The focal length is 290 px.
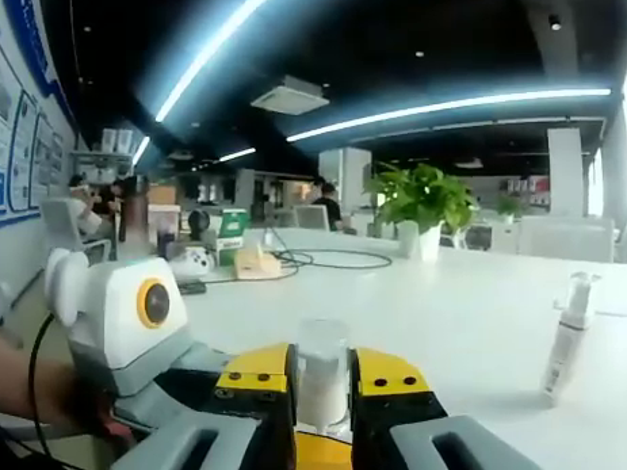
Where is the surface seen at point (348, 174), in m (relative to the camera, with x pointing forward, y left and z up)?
(5.463, -0.681, 1.181)

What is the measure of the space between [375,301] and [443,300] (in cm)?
13.4

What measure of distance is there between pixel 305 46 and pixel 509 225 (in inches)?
118.01

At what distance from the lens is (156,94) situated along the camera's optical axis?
138.36 inches

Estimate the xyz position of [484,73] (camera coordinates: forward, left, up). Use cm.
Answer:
(264.6, -207.4, 194.7)

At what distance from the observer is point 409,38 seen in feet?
7.633

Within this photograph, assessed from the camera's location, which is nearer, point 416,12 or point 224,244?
point 224,244

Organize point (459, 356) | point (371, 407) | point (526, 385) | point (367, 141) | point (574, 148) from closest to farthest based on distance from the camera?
point (371, 407) → point (526, 385) → point (459, 356) → point (574, 148) → point (367, 141)

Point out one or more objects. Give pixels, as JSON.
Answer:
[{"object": "transparent cover", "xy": [322, 371]}]

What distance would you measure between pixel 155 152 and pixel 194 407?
6.093m

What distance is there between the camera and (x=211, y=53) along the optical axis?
2451mm

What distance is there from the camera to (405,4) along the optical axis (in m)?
1.839

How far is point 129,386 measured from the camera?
10.3 centimetres

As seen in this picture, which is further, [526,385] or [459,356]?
[459,356]

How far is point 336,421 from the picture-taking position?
114mm

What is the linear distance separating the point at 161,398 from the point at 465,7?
2953 mm

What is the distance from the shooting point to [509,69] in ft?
7.859

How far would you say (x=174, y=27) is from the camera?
2156mm
